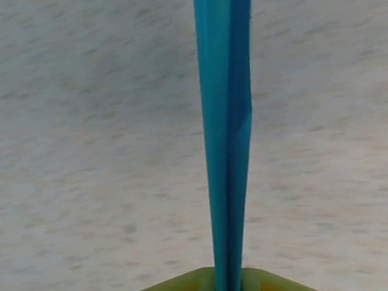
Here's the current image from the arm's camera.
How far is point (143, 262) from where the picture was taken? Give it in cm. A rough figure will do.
That's 22 cm.

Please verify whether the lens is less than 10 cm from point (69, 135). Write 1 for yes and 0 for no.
0

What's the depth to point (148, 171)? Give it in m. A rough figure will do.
Point (148, 171) sits about 0.22 m away.

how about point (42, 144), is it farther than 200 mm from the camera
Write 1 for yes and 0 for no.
1

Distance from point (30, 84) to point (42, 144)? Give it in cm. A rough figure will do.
Around 4 cm, point to point.

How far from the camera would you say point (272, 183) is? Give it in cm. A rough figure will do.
Roughly 20 cm.

